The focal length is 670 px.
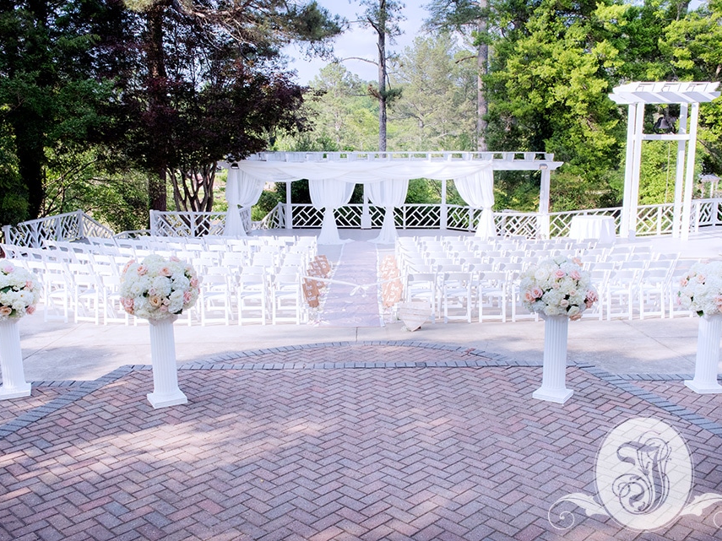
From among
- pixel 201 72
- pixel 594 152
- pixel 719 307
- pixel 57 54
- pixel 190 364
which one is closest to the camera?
pixel 719 307

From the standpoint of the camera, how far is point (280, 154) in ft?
67.7

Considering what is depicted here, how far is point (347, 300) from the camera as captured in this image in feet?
36.4

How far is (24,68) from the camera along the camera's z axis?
52.9 feet

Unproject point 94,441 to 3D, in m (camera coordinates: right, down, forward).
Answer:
(-2.10, 1.35, 5.21)

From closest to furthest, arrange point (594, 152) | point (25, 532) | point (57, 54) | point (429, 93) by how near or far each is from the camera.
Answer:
point (25, 532) < point (57, 54) < point (594, 152) < point (429, 93)

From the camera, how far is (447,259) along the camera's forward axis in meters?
10.7

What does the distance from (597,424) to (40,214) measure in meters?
18.2

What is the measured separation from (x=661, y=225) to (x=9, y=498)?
814 inches

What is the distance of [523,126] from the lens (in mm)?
27035

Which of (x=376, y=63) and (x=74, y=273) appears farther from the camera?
(x=376, y=63)

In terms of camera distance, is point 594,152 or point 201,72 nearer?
point 201,72

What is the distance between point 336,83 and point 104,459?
44792 millimetres

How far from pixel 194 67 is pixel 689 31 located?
18.0 metres

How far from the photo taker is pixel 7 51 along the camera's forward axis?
1618 centimetres

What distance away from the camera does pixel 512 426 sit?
5.51 metres

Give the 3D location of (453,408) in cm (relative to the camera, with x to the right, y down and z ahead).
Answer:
(82, 122, 594)

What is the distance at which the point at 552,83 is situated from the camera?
997 inches

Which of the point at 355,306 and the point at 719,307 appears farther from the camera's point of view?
the point at 355,306

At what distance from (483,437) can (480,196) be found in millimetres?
14753

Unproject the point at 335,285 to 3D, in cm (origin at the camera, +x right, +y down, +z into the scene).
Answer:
(-48, 28, 1248)

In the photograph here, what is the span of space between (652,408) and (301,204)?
1800cm

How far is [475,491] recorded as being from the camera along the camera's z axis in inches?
174
